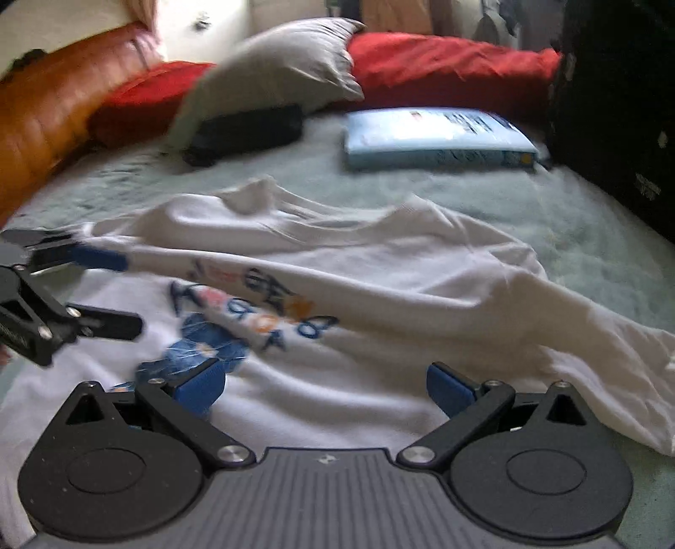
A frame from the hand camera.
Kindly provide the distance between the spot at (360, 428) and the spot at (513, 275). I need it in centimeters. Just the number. 11.6
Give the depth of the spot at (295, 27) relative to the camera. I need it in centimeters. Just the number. 59.5
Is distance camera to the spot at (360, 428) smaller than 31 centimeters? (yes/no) yes
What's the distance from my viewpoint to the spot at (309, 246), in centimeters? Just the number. 25.3
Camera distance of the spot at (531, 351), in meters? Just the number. 0.138
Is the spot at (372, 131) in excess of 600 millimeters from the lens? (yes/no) no
